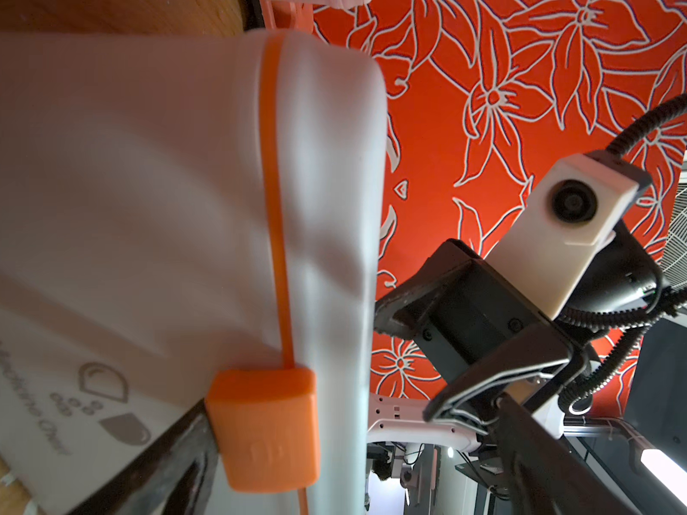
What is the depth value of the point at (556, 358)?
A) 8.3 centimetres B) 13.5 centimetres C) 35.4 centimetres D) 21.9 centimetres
B

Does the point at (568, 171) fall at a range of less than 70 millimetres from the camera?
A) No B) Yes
A

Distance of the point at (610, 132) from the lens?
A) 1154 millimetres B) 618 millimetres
B

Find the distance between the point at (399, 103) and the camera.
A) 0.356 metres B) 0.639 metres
B

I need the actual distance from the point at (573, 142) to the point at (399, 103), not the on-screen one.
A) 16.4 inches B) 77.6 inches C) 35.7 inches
A

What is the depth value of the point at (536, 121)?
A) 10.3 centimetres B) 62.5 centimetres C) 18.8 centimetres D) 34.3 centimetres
B

